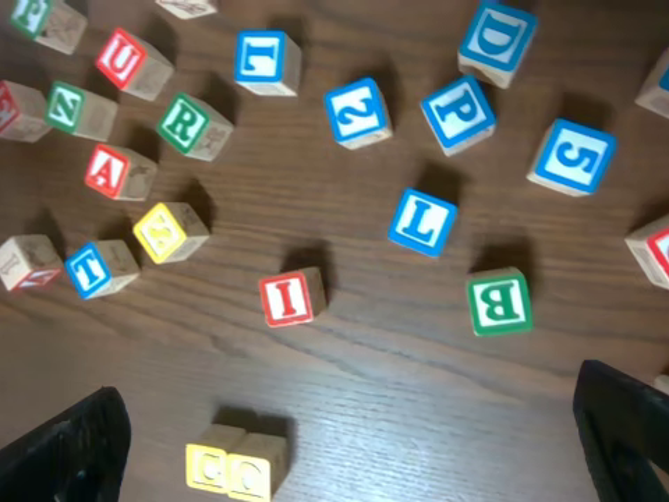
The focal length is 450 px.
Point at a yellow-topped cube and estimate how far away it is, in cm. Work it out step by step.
Location: (170, 230)
Opposite edges: (147, 250), (194, 214)
Apparent size = √((194 − 147)² + (250 − 214)²) = 59 px
Physical size ≈ 3.9 cm
Distance = focal length × physical size ÷ apparent size = 450 × 3.9 ÷ 59 = 29.7 cm
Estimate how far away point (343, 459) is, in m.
0.298
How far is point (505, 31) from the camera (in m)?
0.228
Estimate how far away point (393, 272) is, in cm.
28.1
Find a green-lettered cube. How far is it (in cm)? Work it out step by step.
Location: (496, 287)
Opposite edges: (494, 271), (504, 333)
Apparent size = √((504 − 494)² + (333 − 271)²) = 63 px
Physical size ≈ 3.3 cm
Distance = focal length × physical size ÷ apparent size = 450 × 3.3 ÷ 63 = 23.6 cm
